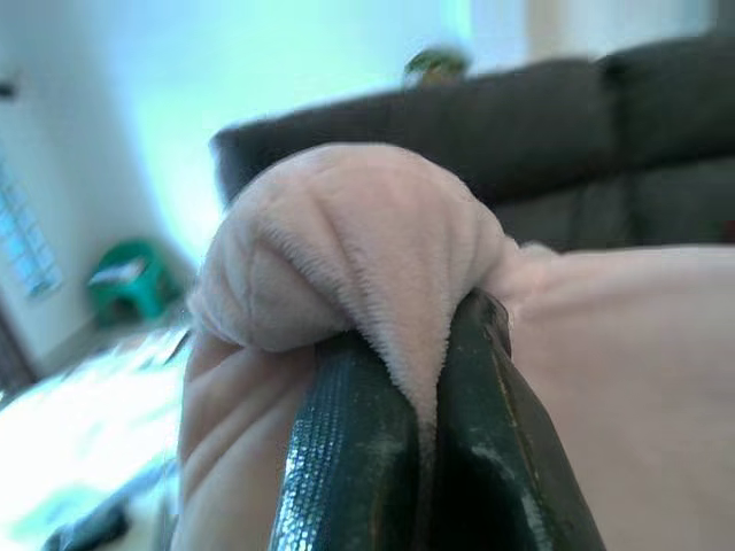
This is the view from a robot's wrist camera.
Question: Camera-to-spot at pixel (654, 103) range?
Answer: Around 77.5 cm

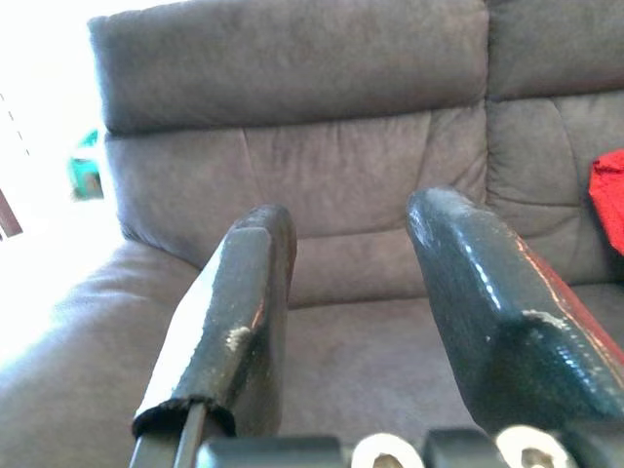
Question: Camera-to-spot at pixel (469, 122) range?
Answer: Around 63.9 cm

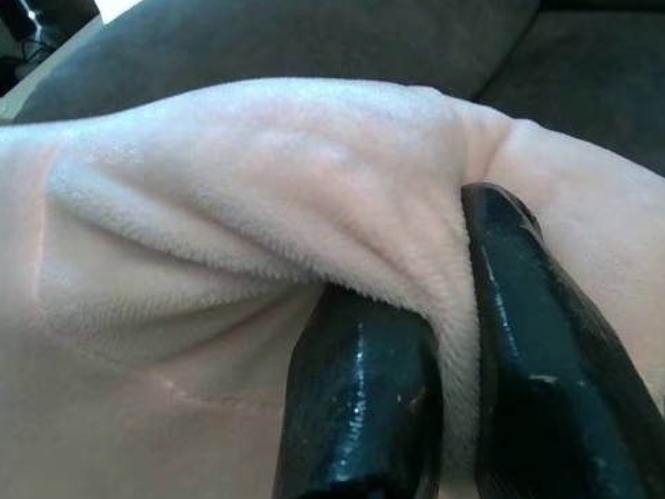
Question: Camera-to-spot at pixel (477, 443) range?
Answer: Around 6.2 cm

